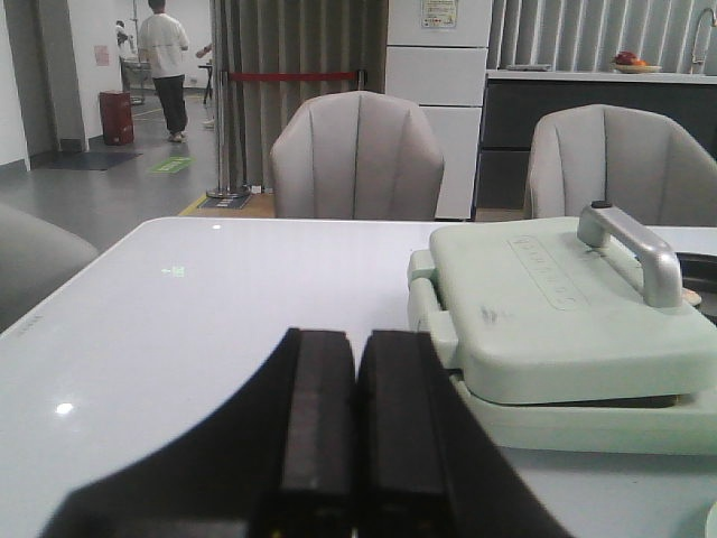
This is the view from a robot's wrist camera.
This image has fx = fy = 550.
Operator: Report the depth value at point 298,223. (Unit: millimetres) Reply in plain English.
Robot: Point 298,223 is at a depth of 924 mm.
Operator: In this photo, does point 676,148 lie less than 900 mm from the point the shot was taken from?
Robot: No.
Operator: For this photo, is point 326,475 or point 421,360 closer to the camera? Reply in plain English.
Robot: Out of point 326,475 and point 421,360, closest to the camera is point 326,475.
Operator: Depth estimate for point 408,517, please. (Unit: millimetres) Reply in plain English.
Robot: The distance from the camera to point 408,517 is 70 mm.
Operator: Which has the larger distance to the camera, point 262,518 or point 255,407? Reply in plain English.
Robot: For point 262,518 versus point 255,407, the deeper object is point 255,407.
